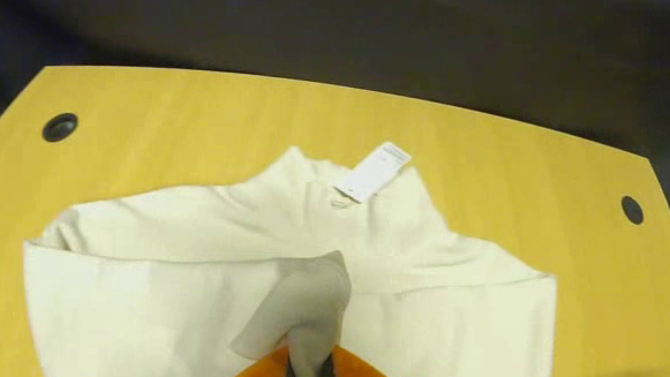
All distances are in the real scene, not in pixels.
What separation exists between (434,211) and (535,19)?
0.27m

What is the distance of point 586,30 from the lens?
0.31 meters

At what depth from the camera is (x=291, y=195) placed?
1.239ft

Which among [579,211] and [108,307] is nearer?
[108,307]

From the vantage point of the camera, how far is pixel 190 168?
0.39 metres

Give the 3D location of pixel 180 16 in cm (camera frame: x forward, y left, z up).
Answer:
(35.6, 17.4, 22.7)

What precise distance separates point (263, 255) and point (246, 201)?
6.9 centimetres

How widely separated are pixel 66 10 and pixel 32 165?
23.7cm

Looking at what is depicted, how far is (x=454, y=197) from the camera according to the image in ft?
1.35

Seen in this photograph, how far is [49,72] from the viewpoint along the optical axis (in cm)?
47.4

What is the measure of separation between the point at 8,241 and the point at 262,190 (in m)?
0.31

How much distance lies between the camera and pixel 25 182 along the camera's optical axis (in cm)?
34.4

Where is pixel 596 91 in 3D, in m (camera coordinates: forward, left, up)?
(0.393, -0.357, 0.152)

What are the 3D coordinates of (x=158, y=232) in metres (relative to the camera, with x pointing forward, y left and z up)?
(0.335, 0.175, -0.049)

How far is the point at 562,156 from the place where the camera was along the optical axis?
47.8 cm

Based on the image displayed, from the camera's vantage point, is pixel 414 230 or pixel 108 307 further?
pixel 414 230

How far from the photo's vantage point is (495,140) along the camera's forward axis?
18.78 inches

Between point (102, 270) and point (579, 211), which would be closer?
point (102, 270)

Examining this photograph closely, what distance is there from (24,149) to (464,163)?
595mm

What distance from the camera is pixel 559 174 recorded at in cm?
45.5

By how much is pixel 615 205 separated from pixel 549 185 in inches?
5.35
